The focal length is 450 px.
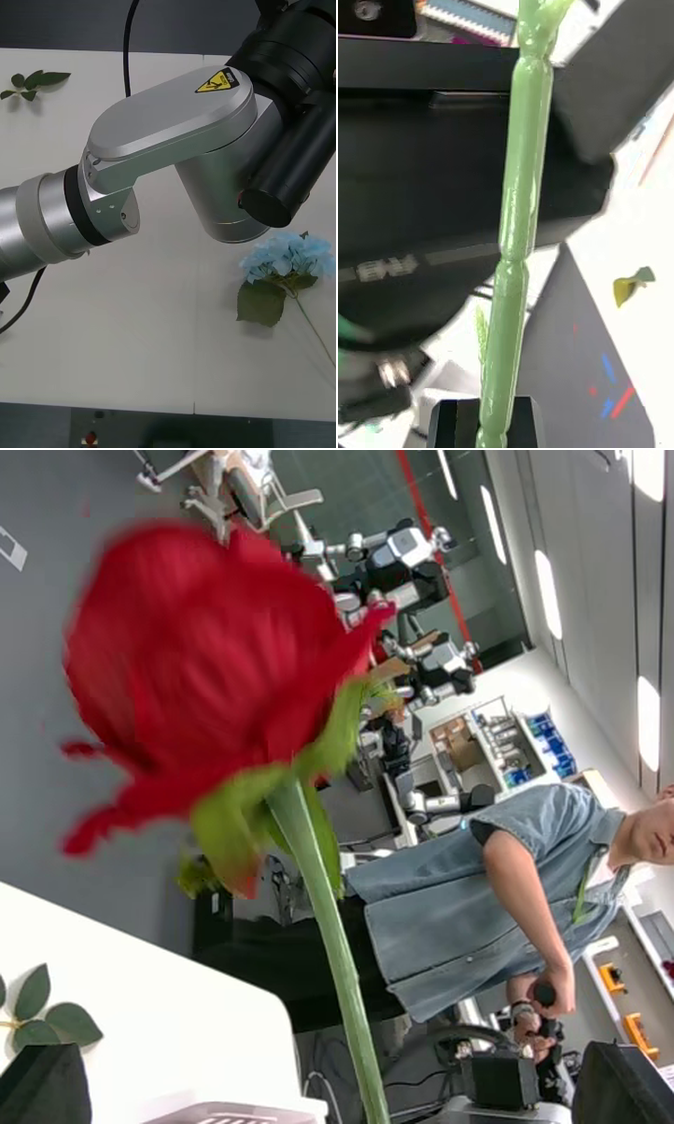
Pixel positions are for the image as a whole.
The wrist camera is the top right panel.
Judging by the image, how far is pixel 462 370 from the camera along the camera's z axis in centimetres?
346.2

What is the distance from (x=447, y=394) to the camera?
338.5cm

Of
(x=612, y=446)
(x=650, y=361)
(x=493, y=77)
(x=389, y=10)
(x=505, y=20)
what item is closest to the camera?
(x=493, y=77)

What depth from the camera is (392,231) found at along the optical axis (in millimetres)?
101

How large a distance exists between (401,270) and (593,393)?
2299 millimetres

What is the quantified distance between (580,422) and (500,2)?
2.144 metres

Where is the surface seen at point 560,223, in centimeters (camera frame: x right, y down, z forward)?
(1.5, 0.0, 12.7)

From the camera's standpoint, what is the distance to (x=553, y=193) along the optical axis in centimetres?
12.7

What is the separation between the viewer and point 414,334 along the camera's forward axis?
0.160 meters

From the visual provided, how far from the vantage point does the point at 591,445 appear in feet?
6.962

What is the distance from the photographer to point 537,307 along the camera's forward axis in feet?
10.462

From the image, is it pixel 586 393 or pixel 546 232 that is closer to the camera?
pixel 546 232

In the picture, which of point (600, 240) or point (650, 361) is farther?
point (600, 240)

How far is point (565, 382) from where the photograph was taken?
8.245 feet

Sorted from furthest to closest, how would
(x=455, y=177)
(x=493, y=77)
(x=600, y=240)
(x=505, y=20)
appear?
(x=505, y=20), (x=600, y=240), (x=493, y=77), (x=455, y=177)

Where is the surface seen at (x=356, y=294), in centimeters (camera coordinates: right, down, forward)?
(-4.3, 2.0, 12.6)

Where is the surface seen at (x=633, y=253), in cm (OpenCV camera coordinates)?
(21.6, 4.8, 77.7)

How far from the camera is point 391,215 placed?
0.336 feet

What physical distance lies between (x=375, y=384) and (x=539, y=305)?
3012 millimetres

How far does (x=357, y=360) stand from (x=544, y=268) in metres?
2.966

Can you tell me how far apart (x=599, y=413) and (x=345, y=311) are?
7.244ft

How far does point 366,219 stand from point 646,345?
0.658 metres

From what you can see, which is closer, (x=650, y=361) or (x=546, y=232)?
(x=546, y=232)
